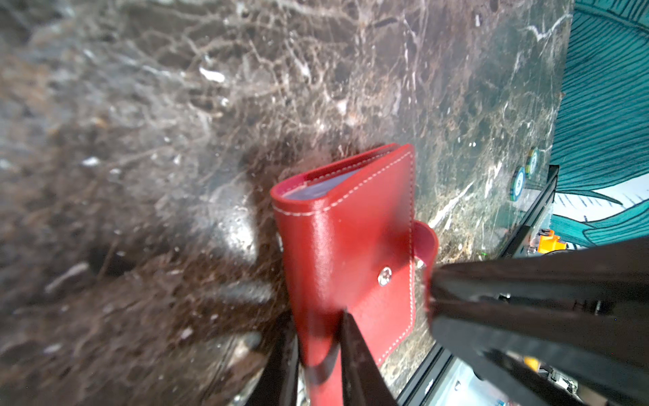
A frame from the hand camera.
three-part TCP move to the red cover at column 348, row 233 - 1.2 centimeters to the right, 4.1 centimeters up, 0.5 centimeters forward
